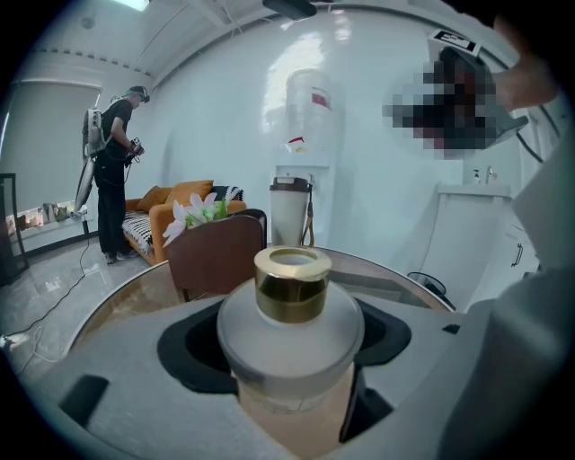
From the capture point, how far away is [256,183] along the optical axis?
100.8cm

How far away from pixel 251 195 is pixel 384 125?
1.089 meters

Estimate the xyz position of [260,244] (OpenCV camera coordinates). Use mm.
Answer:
(-39, 21, 184)

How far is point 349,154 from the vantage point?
2.507ft

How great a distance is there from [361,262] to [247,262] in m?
0.326

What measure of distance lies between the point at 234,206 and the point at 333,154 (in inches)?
29.97

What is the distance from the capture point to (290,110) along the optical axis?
57.3 cm

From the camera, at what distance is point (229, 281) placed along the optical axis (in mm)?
193

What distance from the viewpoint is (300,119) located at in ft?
1.862

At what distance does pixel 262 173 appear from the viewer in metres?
0.975

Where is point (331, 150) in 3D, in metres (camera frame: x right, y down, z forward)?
(0.182, -0.342, 0.524)

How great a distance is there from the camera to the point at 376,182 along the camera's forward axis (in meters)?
0.751

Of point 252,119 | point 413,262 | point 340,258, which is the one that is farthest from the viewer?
point 252,119

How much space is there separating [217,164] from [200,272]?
3.999 ft

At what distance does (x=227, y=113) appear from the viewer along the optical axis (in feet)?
3.099

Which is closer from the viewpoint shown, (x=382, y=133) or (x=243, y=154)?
(x=382, y=133)

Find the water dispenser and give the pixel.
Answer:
[310, 126]

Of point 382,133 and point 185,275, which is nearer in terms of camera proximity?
point 185,275
